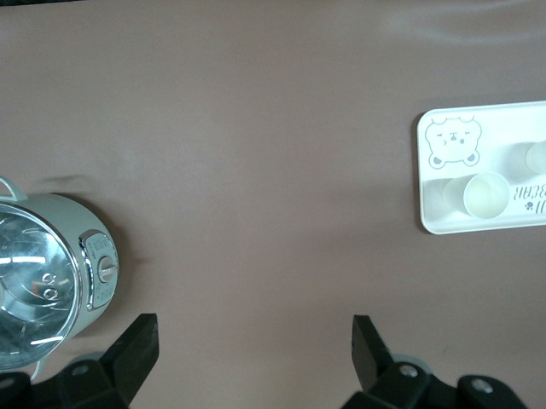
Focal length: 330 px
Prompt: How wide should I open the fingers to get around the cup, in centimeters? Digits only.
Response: 6.8

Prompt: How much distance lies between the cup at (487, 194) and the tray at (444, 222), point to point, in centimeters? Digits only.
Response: 9.3

